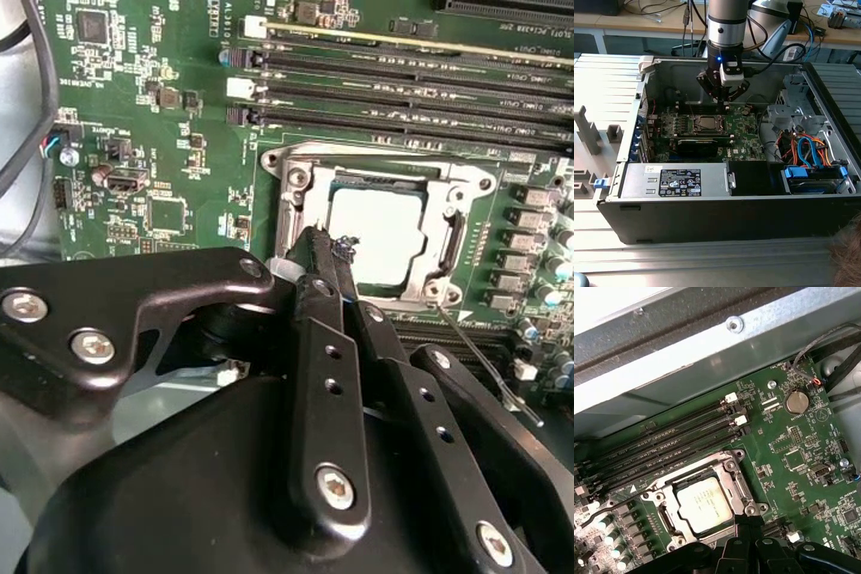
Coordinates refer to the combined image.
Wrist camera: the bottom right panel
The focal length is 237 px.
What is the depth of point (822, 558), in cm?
10.0
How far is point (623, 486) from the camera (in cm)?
21.3
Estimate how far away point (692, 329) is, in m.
0.065
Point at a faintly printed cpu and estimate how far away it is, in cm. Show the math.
Pixel: (701, 503)
Opposite edges: (692, 484), (712, 527)
Apparent span = √((712 − 692)² + (527 − 484)²) = 47 px
True span ≈ 4.4 cm
Depth = focal length × true span / apparent span = 237 × 4.4 / 47 = 22.2 cm
